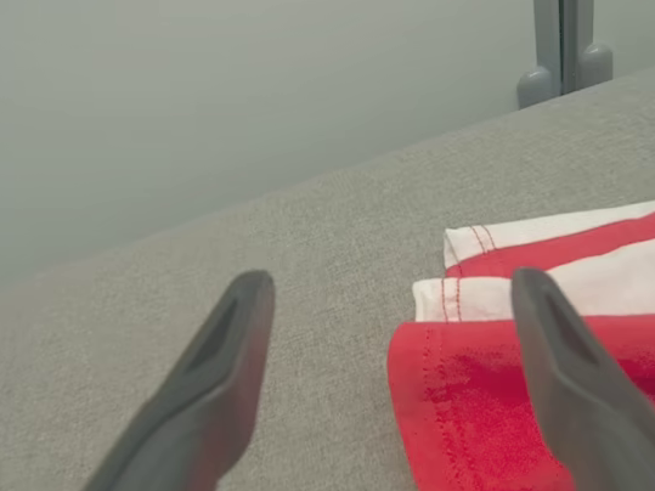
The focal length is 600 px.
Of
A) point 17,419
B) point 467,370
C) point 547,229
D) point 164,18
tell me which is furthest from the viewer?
point 164,18

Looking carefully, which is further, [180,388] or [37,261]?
[37,261]

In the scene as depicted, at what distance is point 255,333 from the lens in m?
0.090

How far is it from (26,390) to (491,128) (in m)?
0.265

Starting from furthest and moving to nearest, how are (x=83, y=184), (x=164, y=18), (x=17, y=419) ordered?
(x=83, y=184) → (x=164, y=18) → (x=17, y=419)

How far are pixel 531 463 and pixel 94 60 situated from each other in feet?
1.611

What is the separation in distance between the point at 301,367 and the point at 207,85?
0.389 metres

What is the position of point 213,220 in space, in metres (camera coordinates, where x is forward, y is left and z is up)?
(0.342, 0.062, 0.014)

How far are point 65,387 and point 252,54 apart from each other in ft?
1.198

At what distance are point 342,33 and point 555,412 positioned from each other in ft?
1.691

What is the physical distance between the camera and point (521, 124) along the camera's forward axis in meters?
0.333

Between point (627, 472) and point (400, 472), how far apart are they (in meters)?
0.126

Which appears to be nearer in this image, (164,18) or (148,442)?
(148,442)

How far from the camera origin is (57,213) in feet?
1.956

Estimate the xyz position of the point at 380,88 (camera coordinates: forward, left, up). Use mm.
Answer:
(584, -53, 154)

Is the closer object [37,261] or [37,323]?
[37,323]

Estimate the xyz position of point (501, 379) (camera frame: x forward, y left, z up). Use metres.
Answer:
(0.166, -0.050, -0.039)

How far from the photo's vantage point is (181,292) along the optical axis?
0.959 ft

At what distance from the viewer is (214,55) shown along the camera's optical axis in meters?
0.538

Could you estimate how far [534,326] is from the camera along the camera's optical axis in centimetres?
8.9

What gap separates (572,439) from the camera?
75 millimetres

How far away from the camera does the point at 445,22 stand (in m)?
0.558

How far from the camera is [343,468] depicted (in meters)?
0.189
